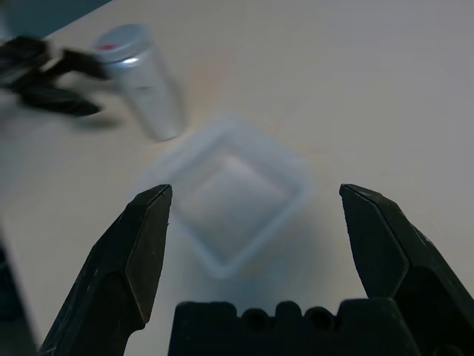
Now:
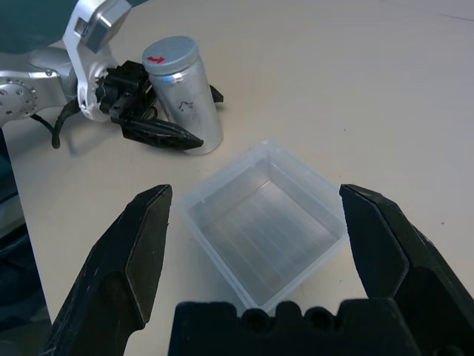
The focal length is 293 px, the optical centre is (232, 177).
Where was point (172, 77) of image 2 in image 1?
[125, 63]
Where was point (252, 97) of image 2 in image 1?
[212, 81]
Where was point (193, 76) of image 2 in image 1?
[145, 61]
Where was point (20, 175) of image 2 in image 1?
out of view
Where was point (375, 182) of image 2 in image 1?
[327, 143]
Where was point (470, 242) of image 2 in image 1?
[412, 185]
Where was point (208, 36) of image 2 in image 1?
[169, 29]
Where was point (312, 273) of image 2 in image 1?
[272, 232]
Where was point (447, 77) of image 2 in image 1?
[392, 43]
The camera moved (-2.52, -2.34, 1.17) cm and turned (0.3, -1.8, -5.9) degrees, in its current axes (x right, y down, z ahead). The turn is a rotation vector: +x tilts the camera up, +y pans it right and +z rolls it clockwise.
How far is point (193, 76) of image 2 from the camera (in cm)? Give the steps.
Same point in image 1: (145, 61)
Lens distortion: small
With the camera's turn undone = (145, 61) rotated by (-0.3, 1.8, 5.9) degrees = (167, 56)
Parallax in x = 167 - 193 = -26 px
Pixels from centre = 167 - 232 = -65 px
Depth = (focal length * move right - pixels from centre * move ahead) / parallax = (293 * (-2.52) - (-65) * 1.17) / (-26) = (-738.36 - (-76.05)) / (-26) = -662.31 / (-26) = 25.5 cm
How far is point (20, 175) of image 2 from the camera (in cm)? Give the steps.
Same point in image 1: out of view, so can't triangulate
Estimated depth ~ 35.2 cm
